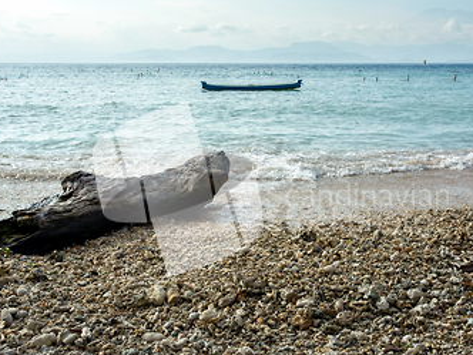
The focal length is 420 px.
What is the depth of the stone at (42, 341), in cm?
341.2
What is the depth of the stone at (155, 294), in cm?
404.3
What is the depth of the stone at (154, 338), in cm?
351.6
